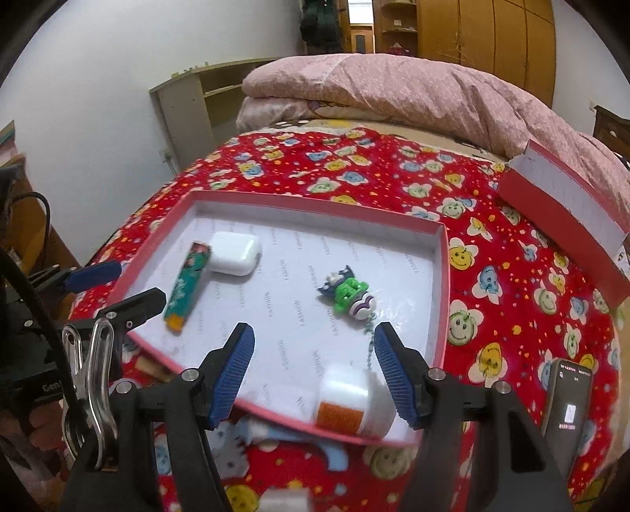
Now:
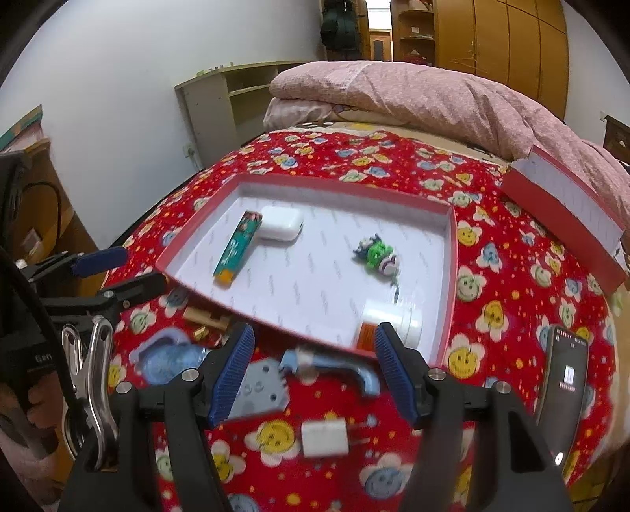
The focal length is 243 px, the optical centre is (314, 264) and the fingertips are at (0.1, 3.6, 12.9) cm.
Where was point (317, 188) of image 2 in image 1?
[279, 206]
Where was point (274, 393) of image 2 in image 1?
[231, 460]
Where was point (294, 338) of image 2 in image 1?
[247, 411]
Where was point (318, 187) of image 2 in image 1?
[280, 205]
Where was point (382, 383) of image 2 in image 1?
[351, 455]
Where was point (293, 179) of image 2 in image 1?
[253, 194]
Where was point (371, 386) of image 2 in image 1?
[336, 463]
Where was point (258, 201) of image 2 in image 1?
[214, 222]
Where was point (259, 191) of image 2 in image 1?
[215, 210]
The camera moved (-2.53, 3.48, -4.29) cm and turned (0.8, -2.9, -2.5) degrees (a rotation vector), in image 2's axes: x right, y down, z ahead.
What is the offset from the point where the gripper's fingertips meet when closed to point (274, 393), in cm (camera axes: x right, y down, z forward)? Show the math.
Same point in image 1: (231, 460)
Lens distortion: too large to triangulate
Estimated depth ≈ 15.7 cm
Right of the camera ≈ -2.9 cm
Down from the camera ≈ 9.4 cm
Offset = (right, down, depth) - fingertips = (-2.9, 9.4, 15.7) - (0.1, 3.6, 12.9) = (-3.0, 5.8, 2.8) cm
Between the fingers? no
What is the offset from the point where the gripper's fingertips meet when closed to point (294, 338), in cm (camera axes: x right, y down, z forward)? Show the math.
Same point in image 1: (247, 411)
Lens distortion: too large to triangulate
Estimated depth ≈ 17.2 cm
Right of the camera ≈ -1.5 cm
Down from the camera ≈ 5.5 cm
Offset = (right, down, depth) - fingertips = (-1.5, 5.5, 17.2) - (0.1, 3.6, 12.9) = (-1.6, 1.9, 4.3) cm
Between the fingers? no
